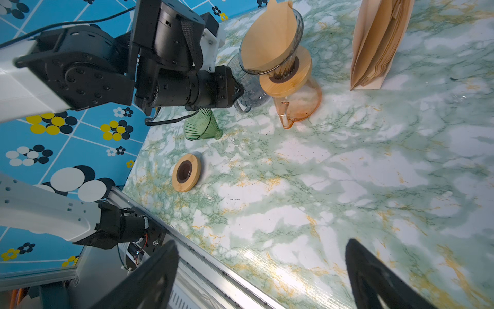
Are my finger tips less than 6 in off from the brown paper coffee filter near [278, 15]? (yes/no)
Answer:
No
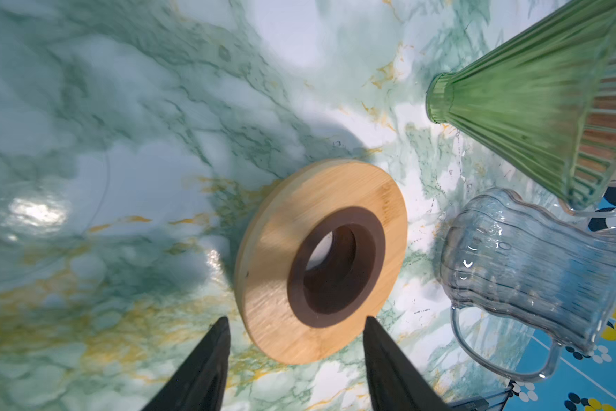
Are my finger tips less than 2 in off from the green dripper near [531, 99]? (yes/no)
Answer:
No
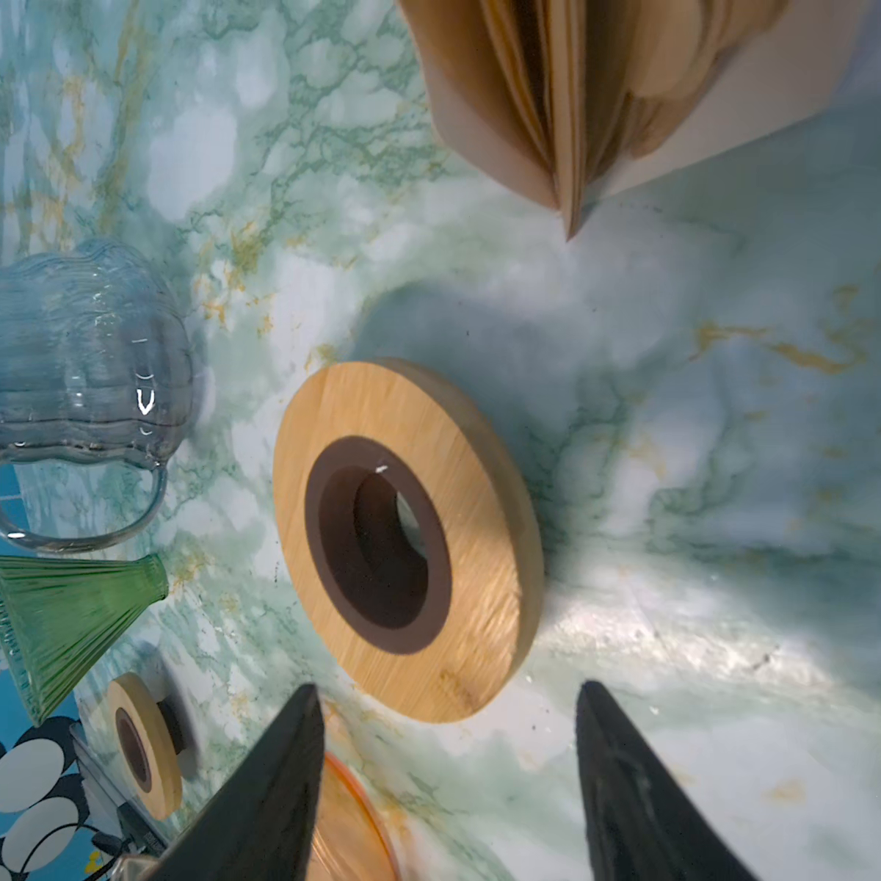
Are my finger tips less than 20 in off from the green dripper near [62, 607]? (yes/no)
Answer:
Yes
